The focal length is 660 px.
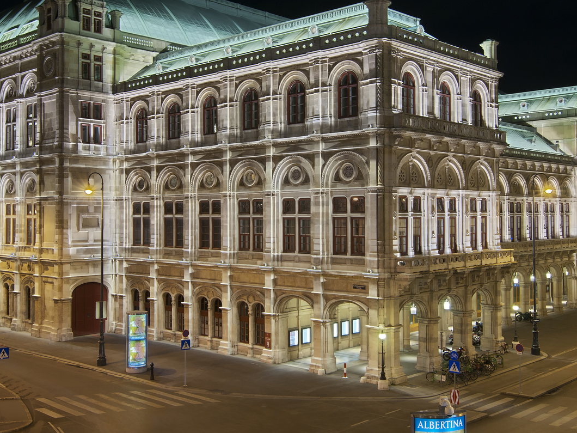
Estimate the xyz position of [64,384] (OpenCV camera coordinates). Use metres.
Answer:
(-12.08, 9.03, 36.20)

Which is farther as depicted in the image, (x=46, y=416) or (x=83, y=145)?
(x=83, y=145)

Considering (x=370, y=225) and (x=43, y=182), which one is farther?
(x=43, y=182)

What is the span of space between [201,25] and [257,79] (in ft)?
72.3

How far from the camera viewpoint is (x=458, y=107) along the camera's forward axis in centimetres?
4244

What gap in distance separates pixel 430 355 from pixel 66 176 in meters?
29.6

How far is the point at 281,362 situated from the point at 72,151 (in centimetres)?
2306

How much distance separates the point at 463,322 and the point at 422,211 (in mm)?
7815

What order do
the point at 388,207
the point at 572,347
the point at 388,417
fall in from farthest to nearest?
the point at 572,347, the point at 388,207, the point at 388,417

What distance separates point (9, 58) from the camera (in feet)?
182

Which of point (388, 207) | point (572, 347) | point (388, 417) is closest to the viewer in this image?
point (388, 417)

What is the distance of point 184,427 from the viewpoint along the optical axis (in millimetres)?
28507

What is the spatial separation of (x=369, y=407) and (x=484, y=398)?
20.5 ft

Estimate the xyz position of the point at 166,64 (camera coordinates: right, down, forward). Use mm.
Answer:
(-9641, -12043, 52210)

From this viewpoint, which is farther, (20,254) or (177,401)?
(20,254)

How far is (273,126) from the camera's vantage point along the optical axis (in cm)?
4194

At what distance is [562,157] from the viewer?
2573 inches

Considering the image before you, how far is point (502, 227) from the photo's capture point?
58501 millimetres

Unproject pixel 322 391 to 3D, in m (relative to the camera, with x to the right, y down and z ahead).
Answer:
(1.75, 8.99, 34.49)

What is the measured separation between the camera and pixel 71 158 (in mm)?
50069

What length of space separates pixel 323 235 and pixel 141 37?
87.5 ft

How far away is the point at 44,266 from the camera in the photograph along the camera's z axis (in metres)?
51.0

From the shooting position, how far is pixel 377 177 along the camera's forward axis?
36722 millimetres
